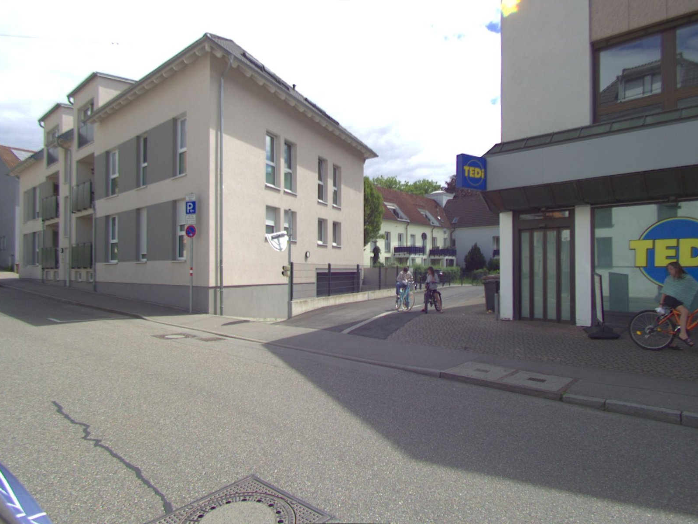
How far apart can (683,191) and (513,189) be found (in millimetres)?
2919

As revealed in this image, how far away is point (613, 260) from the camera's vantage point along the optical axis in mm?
8922

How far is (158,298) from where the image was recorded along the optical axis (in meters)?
16.2

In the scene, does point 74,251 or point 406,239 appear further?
point 406,239

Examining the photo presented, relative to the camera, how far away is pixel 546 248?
9911 millimetres

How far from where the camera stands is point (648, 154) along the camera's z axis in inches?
300

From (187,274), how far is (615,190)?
1248cm

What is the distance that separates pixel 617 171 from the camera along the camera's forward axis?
7921mm

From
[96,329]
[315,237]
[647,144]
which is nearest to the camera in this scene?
[647,144]

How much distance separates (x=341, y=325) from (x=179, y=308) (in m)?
7.12

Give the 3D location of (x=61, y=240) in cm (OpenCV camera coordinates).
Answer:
(-1613, -117, 2437)

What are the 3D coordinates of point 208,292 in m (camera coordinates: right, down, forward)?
(-4.48, 0.96, 13.87)

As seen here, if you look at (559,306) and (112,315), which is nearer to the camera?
(559,306)

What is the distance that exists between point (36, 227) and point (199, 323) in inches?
906

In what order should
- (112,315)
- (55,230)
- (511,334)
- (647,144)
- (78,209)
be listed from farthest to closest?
(55,230) → (78,209) → (112,315) → (511,334) → (647,144)

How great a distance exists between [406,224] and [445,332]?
4182 centimetres

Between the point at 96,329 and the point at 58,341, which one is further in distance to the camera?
the point at 96,329

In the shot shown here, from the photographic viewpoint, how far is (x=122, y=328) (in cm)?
1110

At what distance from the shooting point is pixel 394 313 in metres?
12.6

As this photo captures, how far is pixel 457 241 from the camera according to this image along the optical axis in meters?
57.8

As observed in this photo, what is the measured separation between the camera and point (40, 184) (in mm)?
27379

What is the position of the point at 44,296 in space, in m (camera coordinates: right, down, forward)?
(-13.96, 1.54, 19.92)

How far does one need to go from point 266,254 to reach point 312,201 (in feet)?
14.5
